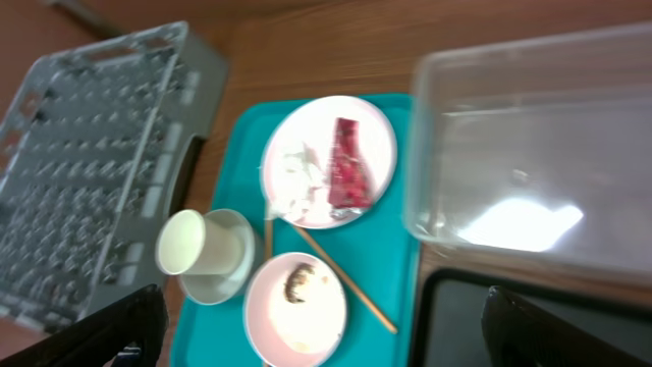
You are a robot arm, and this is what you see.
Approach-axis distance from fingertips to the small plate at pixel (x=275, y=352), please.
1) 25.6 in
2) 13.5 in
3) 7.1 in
3
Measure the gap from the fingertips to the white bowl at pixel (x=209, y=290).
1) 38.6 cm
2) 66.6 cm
1
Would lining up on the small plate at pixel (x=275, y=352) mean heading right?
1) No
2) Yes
1
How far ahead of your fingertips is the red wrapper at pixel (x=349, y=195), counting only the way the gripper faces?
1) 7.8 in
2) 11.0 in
2
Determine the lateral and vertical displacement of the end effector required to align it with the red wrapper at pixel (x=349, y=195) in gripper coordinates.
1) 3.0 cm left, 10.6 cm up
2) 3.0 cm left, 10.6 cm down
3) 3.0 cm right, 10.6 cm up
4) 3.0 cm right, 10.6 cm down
4
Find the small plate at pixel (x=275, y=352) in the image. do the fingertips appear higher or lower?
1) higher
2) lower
1
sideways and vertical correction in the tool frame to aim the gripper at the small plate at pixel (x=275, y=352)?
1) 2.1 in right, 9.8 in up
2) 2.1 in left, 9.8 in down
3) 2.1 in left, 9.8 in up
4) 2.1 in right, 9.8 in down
2
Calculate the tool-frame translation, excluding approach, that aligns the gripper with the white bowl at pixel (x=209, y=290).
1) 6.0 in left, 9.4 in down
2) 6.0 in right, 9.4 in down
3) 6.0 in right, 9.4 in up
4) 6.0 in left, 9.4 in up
1
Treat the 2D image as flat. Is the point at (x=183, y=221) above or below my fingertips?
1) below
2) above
2
